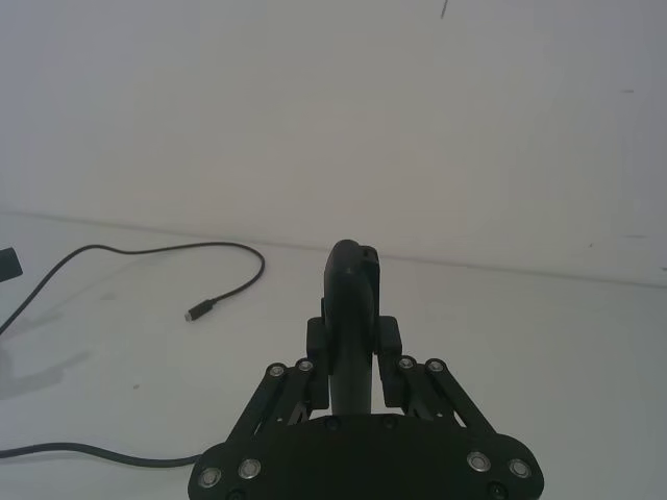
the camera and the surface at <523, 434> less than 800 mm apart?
yes

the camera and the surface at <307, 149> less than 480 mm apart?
no

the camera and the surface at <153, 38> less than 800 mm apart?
yes

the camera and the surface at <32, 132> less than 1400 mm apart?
yes

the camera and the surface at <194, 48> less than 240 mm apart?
no

